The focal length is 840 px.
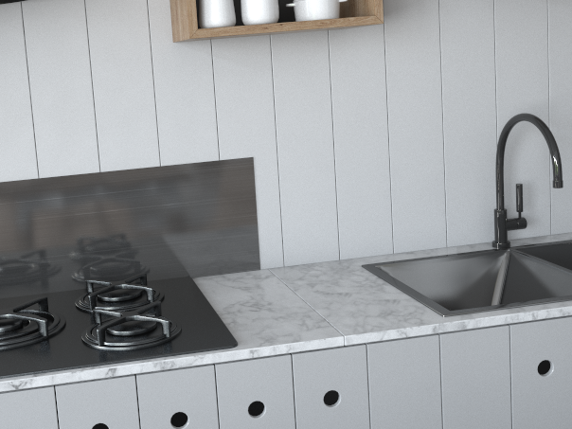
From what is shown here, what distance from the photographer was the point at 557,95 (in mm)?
2366

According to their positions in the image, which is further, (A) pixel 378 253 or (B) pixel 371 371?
(A) pixel 378 253

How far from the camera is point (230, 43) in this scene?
209 centimetres

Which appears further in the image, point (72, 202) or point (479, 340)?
point (72, 202)

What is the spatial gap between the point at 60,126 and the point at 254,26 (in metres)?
0.55

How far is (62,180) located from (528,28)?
4.24 ft

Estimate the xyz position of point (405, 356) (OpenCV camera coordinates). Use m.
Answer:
(0.24, 0.28, 1.73)

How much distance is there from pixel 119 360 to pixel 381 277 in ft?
2.44

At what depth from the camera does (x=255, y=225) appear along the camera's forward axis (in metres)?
2.19

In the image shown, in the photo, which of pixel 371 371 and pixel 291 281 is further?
pixel 291 281

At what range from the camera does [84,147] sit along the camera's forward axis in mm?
2031

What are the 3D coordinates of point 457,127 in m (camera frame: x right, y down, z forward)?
(0.45, -0.23, 2.30)

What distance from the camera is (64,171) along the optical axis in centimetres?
203

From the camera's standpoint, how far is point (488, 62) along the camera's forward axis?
7.53ft

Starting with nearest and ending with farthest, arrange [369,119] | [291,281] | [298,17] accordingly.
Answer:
[298,17] → [291,281] → [369,119]

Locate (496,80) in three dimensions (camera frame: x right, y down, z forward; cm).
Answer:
(55, -36, 231)

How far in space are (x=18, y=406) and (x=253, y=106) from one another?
3.19ft

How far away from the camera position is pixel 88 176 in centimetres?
204

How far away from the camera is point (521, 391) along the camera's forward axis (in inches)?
71.3

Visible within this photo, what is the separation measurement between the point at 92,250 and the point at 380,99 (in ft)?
2.76

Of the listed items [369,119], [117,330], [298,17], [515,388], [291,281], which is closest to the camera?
[117,330]

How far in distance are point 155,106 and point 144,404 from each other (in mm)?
799

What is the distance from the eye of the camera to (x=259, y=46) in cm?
211
